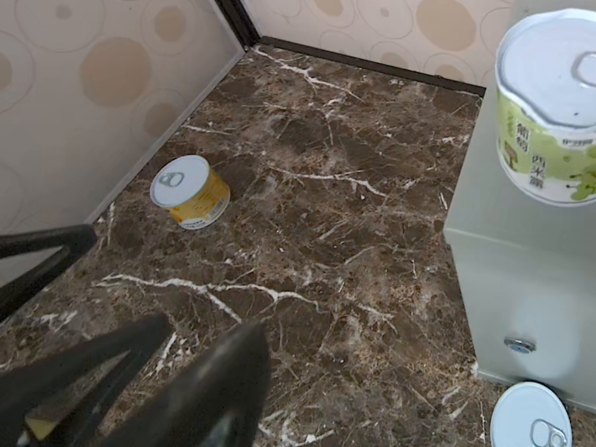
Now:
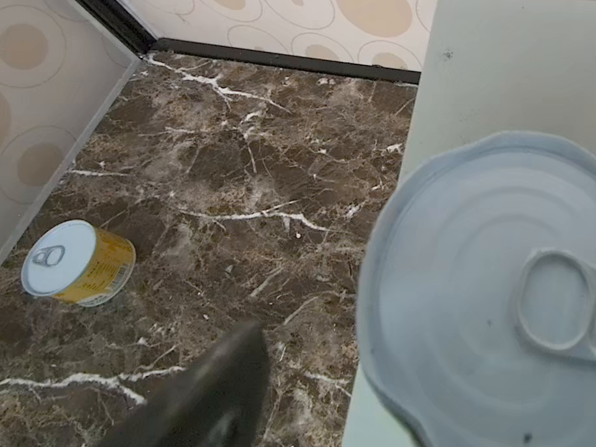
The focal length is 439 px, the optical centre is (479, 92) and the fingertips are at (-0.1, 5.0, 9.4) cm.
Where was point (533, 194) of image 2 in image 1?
[583, 31]
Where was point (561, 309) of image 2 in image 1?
[595, 72]
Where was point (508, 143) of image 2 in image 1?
[572, 8]
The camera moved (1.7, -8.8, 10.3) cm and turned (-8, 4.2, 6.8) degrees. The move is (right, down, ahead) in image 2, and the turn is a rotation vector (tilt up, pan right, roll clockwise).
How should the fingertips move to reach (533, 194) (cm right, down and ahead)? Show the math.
In image 1: (583, 31)
Lens distortion: small
Without the rotation = (583, 31) rotated by (8, -4.2, -6.8) degrees = (541, -42)
Disparity in y = -42 - 194 = -236 px
Pixels from centre = -42 - 92 = -134 px
Depth = (focal length * move down - pixels from centre * move ahead) / disparity = (439 * (-8.8) - (-134) * 10.3) / (-236) = (-3863.2 - (-1380.2)) / (-236) = -2483 / (-236) = 10.5 cm
Right of the camera = (x - centre x) * depth / focal length = (533 - 479) * 10.5 / 439 = 1.3 cm
Down from the camera = (y - centre y) * depth / focal length = (194 - 92) * 10.5 / 439 = 2.4 cm
From the fingertips = (right, down, depth) - fingertips = (1.3, 2.4, 10.5) - (-0.1, 5.0, 9.4) = (1.4, -2.6, 1.1) cm
Between the fingers? no
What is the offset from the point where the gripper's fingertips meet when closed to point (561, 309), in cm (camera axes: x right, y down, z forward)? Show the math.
In image 1: (595, 72)
Lens distortion: small
Without the rotation = (595, 72) rotated by (8, -4.2, -6.8) degrees = (556, -1)
Disparity in y = -1 - 309 = -310 px
Pixels from centre = -1 - 92 = -93 px
Depth = (focal length * move down - pixels from centre * move ahead) / disparity = (439 * (-8.8) - (-93) * 10.3) / (-310) = (-3863.2 - (-957.9)) / (-310) = -2905.3 / (-310) = 9.4 cm
Right of the camera ≈ 1.7 cm
Down from the camera ≈ 4.3 cm
From the fingertips = (right, down, depth) - fingertips = (1.7, 4.3, 9.4) - (-0.1, 5.0, 9.4) = (1.8, -0.7, 0.0) cm
Between the fingers? yes
